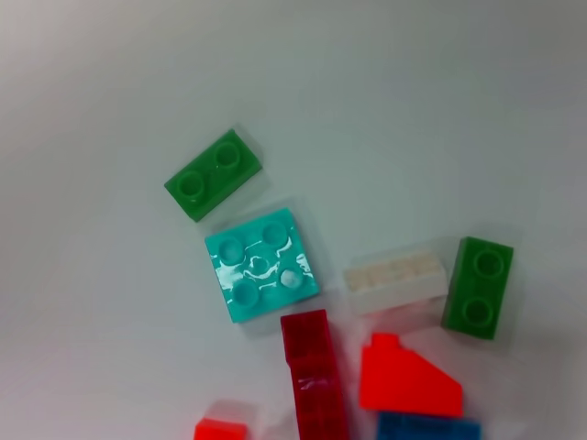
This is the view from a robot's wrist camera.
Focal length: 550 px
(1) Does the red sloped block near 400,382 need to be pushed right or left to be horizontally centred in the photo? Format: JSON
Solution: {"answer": "left"}
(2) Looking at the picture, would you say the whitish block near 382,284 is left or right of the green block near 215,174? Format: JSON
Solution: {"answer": "right"}
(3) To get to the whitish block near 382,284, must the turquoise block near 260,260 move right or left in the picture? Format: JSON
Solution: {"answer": "right"}
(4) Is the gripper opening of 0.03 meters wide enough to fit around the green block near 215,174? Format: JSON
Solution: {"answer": true}
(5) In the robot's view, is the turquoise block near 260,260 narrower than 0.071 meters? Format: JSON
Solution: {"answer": true}
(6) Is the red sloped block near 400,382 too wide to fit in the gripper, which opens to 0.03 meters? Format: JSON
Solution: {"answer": false}
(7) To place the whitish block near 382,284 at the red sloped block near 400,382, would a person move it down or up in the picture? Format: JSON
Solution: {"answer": "down"}
